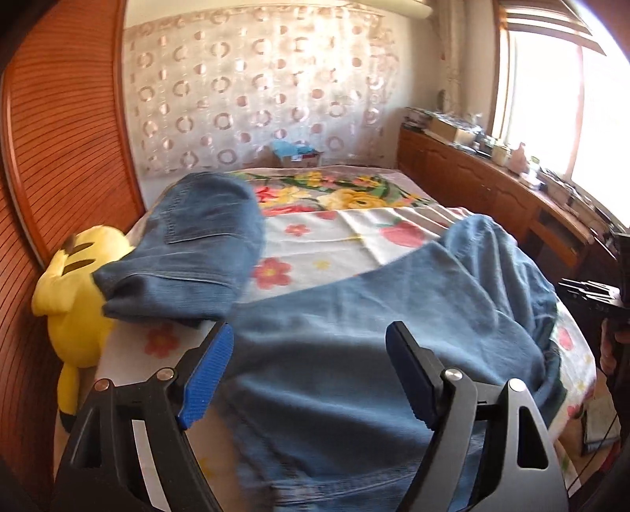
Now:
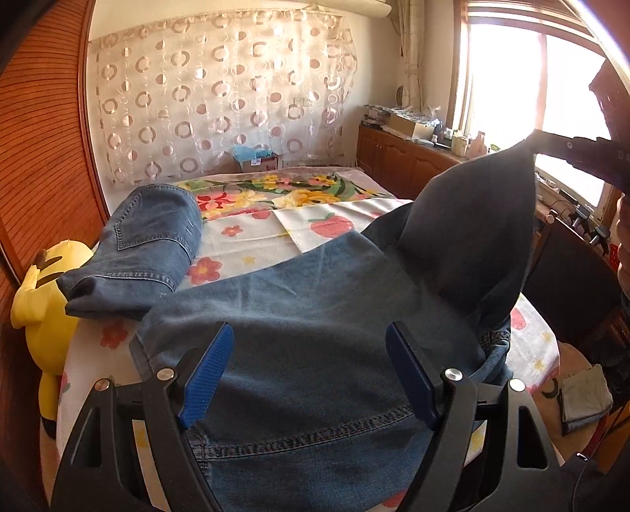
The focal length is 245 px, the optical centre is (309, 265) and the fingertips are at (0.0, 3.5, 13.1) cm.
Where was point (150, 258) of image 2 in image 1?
[215, 257]
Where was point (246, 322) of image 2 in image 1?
[347, 341]
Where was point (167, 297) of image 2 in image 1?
[246, 308]
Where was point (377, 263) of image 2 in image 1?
[459, 278]
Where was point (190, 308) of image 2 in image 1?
[276, 323]
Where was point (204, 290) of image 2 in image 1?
[290, 300]
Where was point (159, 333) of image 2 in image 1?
[243, 351]
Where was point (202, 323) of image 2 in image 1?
[298, 344]
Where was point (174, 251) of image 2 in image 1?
[241, 250]
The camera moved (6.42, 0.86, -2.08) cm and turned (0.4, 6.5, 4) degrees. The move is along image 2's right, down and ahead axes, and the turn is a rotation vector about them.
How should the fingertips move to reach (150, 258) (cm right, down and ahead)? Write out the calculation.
In image 1: (215, 257)
Lens distortion: too large to triangulate
Depth ≈ 23.5 cm
Right of the camera ≈ -18.1 cm
Down from the camera ≈ -0.7 cm
From the fingertips = (right, down, depth) − fingertips = (-18.1, -0.7, 23.5) − (0.0, 3.5, 13.1) = (-18.1, -4.2, 10.4) cm
Between the fingers? no
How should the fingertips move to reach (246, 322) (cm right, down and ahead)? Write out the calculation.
In image 1: (347, 341)
Lens distortion: small
Without the rotation = (347, 341) rotated by (-0.4, -6.5, -4) degrees = (324, 340)
Shift in x = 324 − 246 = 78 px
Pixels from centre = 324 − 309 = 15 px
Depth = (focal length × move right − pixels from centre × move ahead) ÷ shift = (245 × 6.42 − 15 × (-2.08)) ÷ 78 = (1572.9 − (-31.2)) ÷ 78 = 1604.1 ÷ 78 = 20.6 cm
Right of the camera ≈ -5.5 cm
Down from the camera ≈ 5.0 cm
From the fingertips = (right, down, depth) − fingertips = (-5.5, 5.0, 20.6) − (0.0, 3.5, 13.1) = (-5.5, 1.5, 7.5) cm
Between the fingers? no
